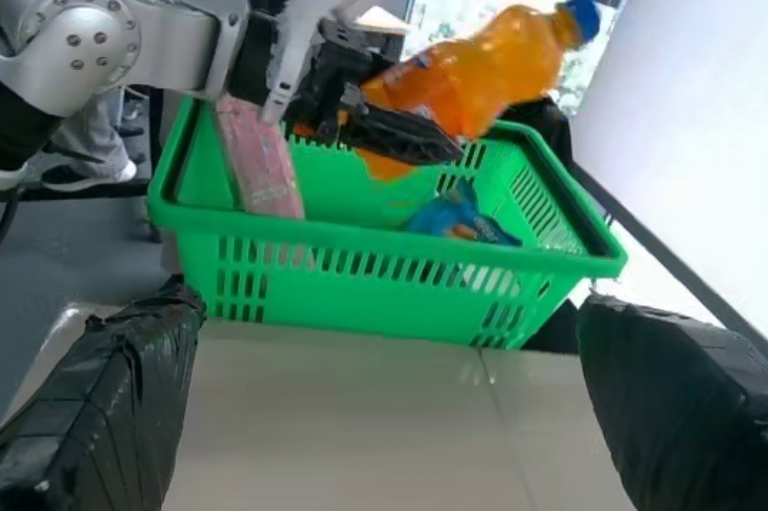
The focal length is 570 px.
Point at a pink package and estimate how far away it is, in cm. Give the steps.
Pixel: (256, 146)
Edges: (231, 167), (287, 149)
Span in pixels = √((287 - 231)² + (167 - 149)²) = 59 px
Physical span ≈ 5.2 cm
Distance = focal length · physical span / span in pixels = 570 · 5.2 / 59 = 50.2 cm
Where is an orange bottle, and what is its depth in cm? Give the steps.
Pixel: (458, 84)
Edges: (417, 112), (596, 14)
Span in pixels = √((596 - 417)² + (112 - 14)²) = 204 px
Physical span ≈ 11.4 cm
Distance = focal length · physical span / span in pixels = 570 · 11.4 / 204 = 31.9 cm
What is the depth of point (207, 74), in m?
0.311
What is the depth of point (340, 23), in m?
0.308
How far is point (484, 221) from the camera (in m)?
0.630
